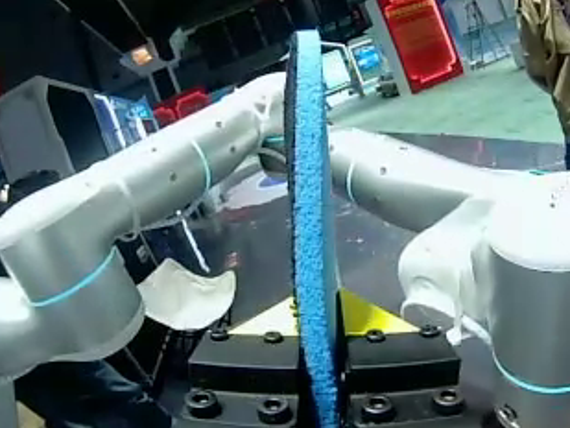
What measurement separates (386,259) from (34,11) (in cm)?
785.1

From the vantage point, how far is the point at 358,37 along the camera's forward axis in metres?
7.566

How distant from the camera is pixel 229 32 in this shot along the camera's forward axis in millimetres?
7536

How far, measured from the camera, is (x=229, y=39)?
7579 millimetres

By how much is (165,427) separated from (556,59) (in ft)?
6.796

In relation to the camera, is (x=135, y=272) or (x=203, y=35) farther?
(x=203, y=35)

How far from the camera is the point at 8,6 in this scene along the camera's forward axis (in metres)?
5.057

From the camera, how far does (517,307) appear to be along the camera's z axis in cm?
18.2

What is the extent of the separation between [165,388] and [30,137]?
4.021 meters

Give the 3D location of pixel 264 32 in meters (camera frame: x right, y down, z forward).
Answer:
(-0.482, -3.766, 7.546)

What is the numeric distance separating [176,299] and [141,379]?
1.772 feet

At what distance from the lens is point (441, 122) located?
17.175ft

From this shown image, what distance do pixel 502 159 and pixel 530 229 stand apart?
380.1cm

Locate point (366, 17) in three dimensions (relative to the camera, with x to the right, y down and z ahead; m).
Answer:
(1.714, -4.217, 7.542)

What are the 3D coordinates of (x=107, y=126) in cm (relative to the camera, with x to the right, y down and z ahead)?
(-318.9, -144.6, 635.7)

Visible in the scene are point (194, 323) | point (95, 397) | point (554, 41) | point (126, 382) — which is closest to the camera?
point (554, 41)

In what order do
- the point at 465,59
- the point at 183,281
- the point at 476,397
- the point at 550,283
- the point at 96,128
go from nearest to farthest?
the point at 550,283, the point at 476,397, the point at 183,281, the point at 96,128, the point at 465,59

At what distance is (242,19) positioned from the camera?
7.466 metres

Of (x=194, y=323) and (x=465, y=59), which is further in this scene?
(x=465, y=59)

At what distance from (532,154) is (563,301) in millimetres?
3734

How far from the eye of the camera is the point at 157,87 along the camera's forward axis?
796.5 cm

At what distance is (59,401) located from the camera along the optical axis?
1.189 meters

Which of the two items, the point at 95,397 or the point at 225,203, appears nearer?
the point at 95,397
